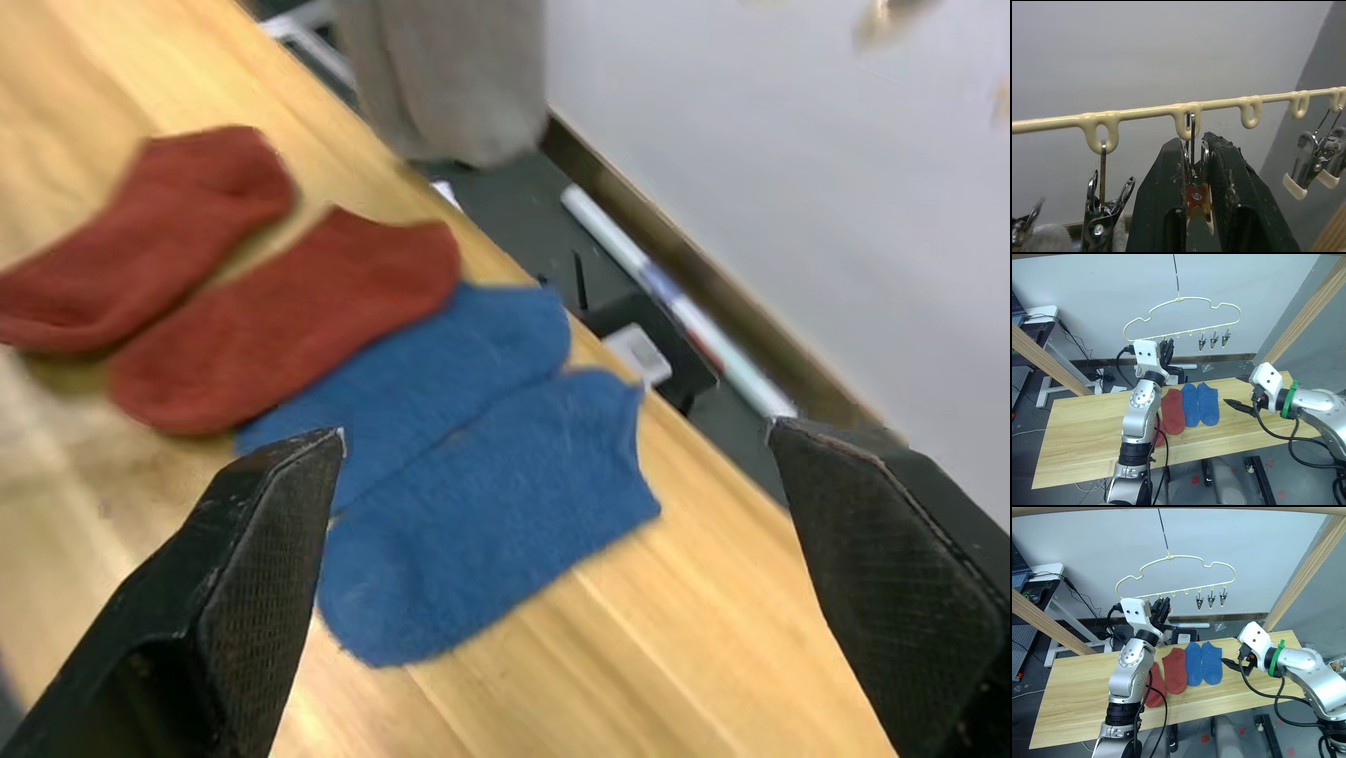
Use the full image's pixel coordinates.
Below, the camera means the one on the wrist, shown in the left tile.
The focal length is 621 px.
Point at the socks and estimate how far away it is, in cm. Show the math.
Pixel: (476, 506)
Opposite edges: (326, 622), (635, 419)
Size in pixels = sqrt((635 - 326)^2 + (622 - 419)^2) = 370 px
Physical size: about 16.3 cm
Distance = focal length * physical size / size in pixels = 621 * 16.3 / 370 = 27.4 cm
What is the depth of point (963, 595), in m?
0.060
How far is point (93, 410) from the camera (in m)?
0.275
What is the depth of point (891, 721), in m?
0.071
